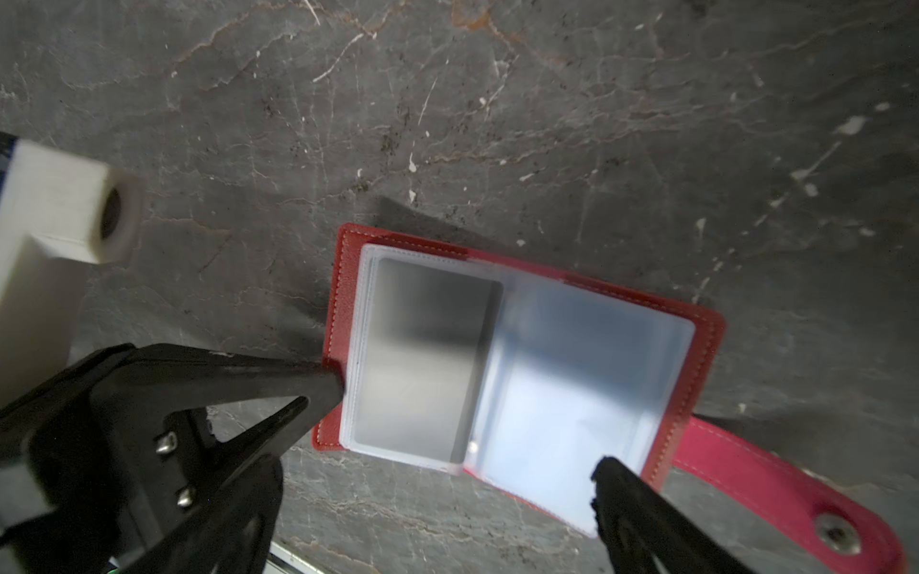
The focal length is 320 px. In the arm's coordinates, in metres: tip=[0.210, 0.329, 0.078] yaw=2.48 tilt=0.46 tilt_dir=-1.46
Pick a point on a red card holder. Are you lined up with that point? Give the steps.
Red card holder: at (751, 475)
Where the gripper would land: (475, 390)
Offset right in the image ≈ 0.104 m
Offset up in the image ≈ -0.018 m
Image right, in the arm's axes = (cos(yaw), sin(yaw)) = (cos(2.48), sin(2.48)) = (-0.789, 0.614)
Image up, in the arm's axes = (-sin(yaw), cos(yaw)) = (-0.614, -0.789)
Move = offset right * image right + offset up * image up = 0.104 * (-0.789, 0.614) + (-0.018) * (-0.614, -0.789) = (-0.071, 0.078) m
New position = tip + move = (0.210, 0.329) + (-0.071, 0.078) = (0.139, 0.407) m
Distance to move = sqrt((-0.071)^2 + 0.078^2) = 0.105 m
Lined up (within 0.02 m)? 0.105 >= 0.02, so no
